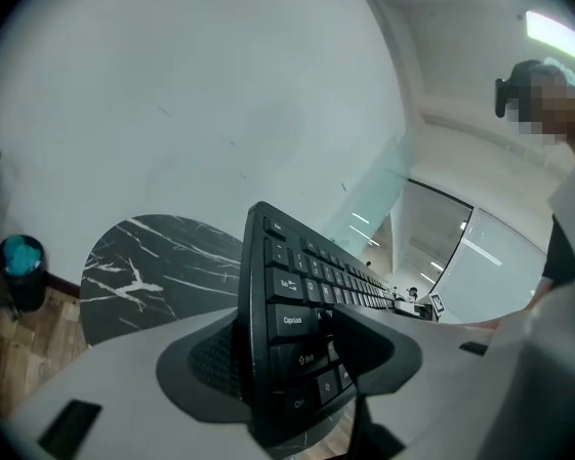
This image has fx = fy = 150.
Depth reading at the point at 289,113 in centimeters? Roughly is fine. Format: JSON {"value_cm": 62}
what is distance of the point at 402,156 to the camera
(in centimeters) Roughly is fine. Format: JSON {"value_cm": 137}
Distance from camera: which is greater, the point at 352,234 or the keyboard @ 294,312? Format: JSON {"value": "point at 352,234"}
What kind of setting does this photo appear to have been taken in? It appears to be an indoor room with light walls and bright ceiling lights.
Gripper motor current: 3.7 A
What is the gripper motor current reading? The gripper motor current is 3.7 A.
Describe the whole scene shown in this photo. A black computer keyboard is tilted up on its side between the dark jaws of a gripper, above a pale surface. Behind it are a dark, white-veined marble-look surface with a rounded end and a plain light wall. A dark bin stands on the floor at the left, and part of a person with a blurred face can be seen at the upper right.
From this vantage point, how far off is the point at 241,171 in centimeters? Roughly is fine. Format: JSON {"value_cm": 64}
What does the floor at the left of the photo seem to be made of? It seems to be made of wood or wood-look planks.
